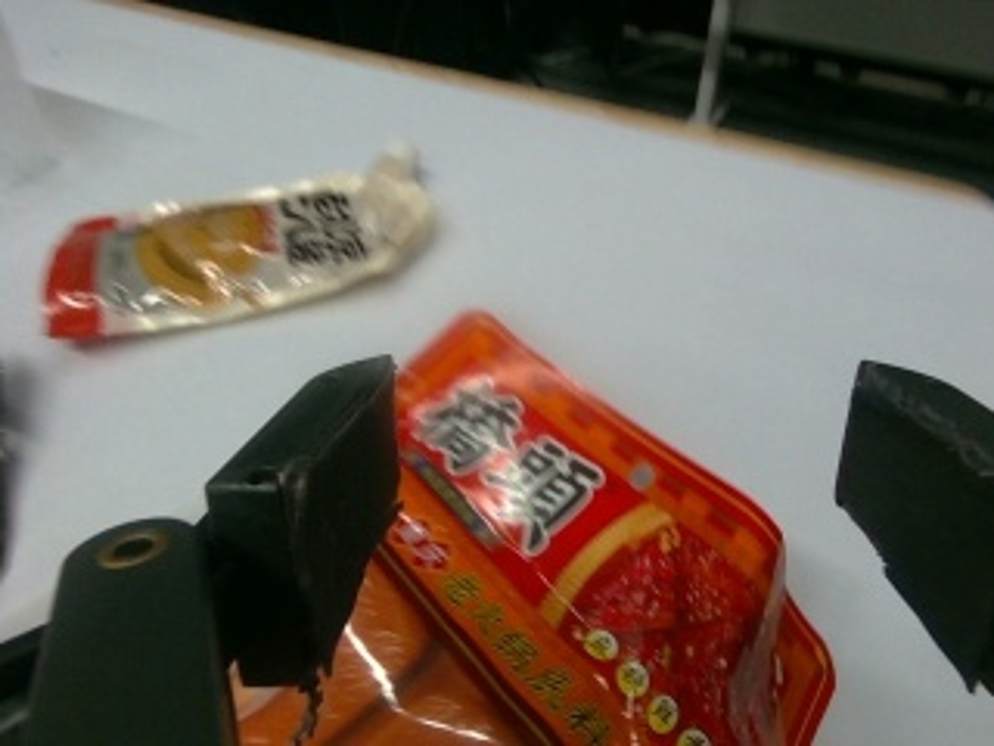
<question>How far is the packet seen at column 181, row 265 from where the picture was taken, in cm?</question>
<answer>Roughly 27.8 cm from the viewpoint.</answer>
